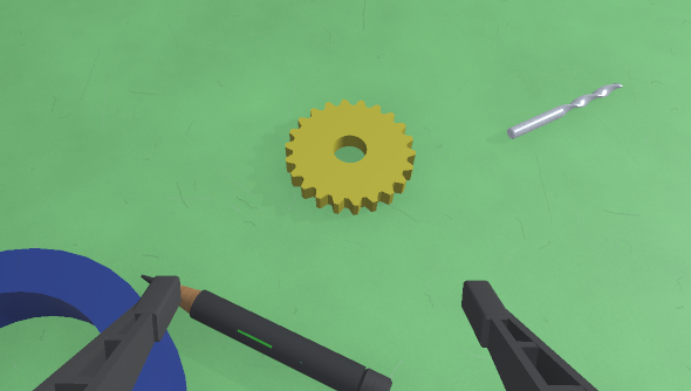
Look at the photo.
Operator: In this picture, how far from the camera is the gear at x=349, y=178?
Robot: 20.8 centimeters
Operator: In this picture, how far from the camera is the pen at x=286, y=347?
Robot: 17.1 centimeters
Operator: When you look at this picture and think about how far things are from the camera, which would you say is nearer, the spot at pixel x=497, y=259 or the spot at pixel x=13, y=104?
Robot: The spot at pixel x=497, y=259
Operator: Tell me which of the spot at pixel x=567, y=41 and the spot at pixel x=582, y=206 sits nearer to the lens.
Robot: The spot at pixel x=582, y=206
